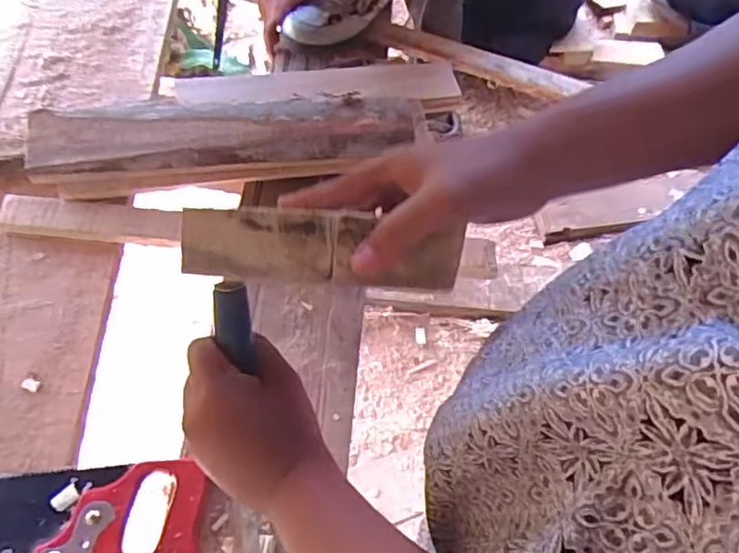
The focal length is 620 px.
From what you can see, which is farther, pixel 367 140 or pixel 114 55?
pixel 114 55

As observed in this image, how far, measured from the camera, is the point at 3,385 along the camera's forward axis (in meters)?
0.586

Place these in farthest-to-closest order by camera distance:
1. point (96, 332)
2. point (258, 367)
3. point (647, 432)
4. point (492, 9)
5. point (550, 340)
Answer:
point (492, 9), point (96, 332), point (258, 367), point (550, 340), point (647, 432)

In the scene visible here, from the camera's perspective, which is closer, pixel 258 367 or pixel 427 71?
pixel 258 367

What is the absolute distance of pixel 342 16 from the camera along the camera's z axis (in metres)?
0.821

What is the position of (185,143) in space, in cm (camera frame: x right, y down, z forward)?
(-20.0, -14.5, 67.0)

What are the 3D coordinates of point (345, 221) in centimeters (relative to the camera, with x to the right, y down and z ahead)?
(-1.5, -3.3, 37.1)

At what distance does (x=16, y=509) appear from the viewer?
1.750 feet

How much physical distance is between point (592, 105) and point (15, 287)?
57.9cm

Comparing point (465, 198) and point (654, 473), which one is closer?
point (654, 473)

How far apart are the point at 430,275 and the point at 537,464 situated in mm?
141

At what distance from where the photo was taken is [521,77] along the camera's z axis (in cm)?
83.4

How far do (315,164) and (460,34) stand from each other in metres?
0.920

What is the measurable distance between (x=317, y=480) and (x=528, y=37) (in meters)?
1.461

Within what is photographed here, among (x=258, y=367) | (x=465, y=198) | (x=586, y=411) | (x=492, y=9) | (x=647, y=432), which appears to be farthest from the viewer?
(x=492, y=9)

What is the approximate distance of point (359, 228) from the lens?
1.224 feet

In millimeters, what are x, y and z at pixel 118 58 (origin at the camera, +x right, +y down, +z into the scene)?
(-332, -289, 816)

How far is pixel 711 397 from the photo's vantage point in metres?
0.165

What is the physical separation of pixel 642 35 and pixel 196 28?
4.584 feet

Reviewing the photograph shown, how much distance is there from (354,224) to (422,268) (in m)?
0.049

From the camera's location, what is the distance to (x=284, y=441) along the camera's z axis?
0.399 m

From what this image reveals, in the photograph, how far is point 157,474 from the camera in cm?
54.5

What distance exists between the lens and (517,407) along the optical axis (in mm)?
252
